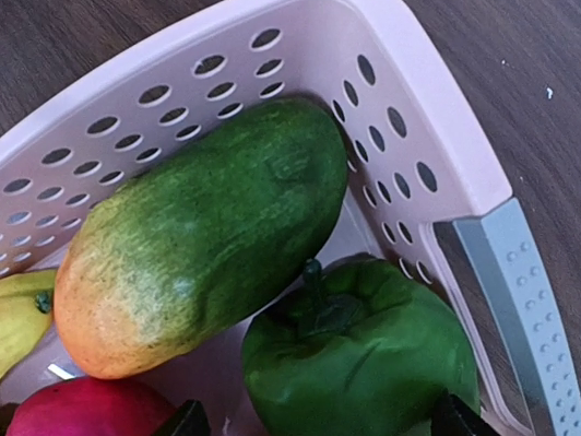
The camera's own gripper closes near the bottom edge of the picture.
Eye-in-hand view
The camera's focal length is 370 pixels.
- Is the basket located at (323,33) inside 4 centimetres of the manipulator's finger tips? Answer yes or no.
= No.
